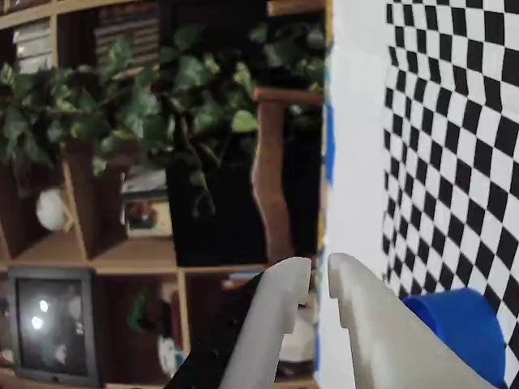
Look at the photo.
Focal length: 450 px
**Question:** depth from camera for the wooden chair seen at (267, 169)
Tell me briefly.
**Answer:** Somewhere near 0.881 m.

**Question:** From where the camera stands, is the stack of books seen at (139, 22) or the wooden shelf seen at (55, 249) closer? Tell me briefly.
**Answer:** The stack of books is nearer the lens.

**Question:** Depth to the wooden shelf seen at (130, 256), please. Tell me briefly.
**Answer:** Looks like 1.480 m.

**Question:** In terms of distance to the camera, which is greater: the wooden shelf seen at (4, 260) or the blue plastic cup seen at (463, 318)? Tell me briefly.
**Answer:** The wooden shelf, it's more distant.

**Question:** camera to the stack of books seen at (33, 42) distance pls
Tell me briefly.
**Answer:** Close to 1.229 m.

